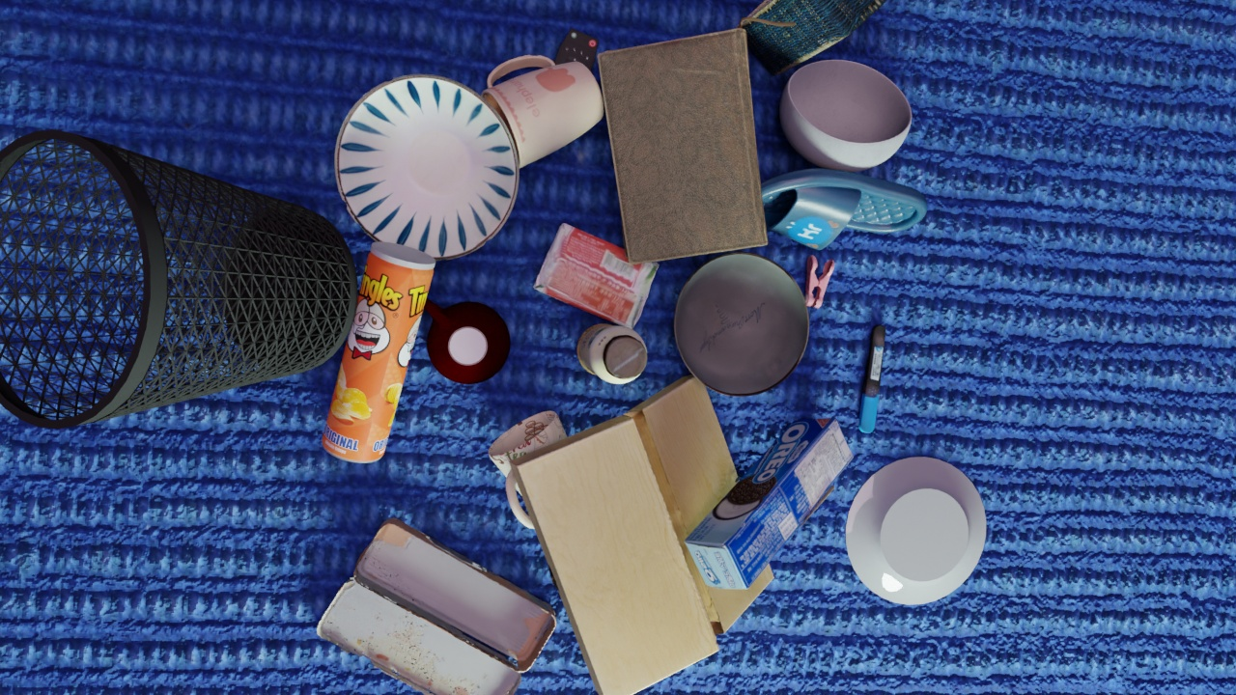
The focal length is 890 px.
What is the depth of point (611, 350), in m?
0.85
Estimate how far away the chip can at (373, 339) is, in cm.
86.9
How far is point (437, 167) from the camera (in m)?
0.84
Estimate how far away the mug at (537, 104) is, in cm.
89.1
